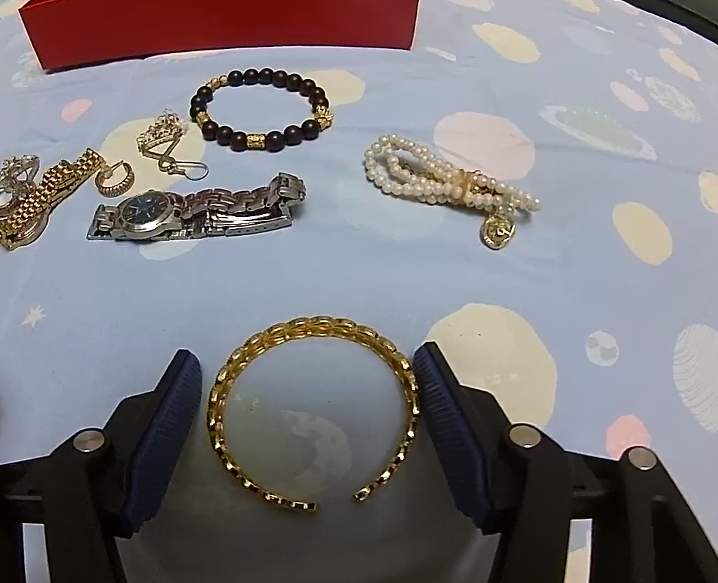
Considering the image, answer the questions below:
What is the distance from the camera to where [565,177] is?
0.567 feet

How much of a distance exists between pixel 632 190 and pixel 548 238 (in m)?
0.067

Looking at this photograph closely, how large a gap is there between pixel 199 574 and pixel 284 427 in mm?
49

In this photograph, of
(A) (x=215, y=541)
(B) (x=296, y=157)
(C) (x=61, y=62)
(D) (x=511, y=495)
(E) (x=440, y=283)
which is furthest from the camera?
(C) (x=61, y=62)

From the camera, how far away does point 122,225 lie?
0.139m

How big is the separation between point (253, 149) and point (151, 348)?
93 mm

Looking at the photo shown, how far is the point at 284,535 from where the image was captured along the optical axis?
100 millimetres

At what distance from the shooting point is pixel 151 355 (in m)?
0.122

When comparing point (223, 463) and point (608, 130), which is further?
point (608, 130)

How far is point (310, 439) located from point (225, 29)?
208 mm

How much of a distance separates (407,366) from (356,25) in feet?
0.591

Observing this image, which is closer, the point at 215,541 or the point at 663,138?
the point at 215,541

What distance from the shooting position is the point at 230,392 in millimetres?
119

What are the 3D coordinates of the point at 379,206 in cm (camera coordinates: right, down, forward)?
(0.8, -3.1, 15.7)

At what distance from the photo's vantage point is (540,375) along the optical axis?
12.8 centimetres

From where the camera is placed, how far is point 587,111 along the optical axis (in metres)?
0.202

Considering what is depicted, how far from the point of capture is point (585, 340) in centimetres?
13.5

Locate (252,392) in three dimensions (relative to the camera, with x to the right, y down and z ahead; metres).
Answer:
(-0.030, 0.030, 0.120)

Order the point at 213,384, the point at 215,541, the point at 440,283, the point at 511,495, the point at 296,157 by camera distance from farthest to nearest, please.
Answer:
the point at 296,157, the point at 440,283, the point at 213,384, the point at 215,541, the point at 511,495

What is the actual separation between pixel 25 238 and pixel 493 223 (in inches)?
7.32

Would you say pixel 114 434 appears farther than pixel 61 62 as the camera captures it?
No

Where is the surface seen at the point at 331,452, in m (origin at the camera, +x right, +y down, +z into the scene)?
(-0.006, 0.044, 0.113)

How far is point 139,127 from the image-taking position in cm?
17.2
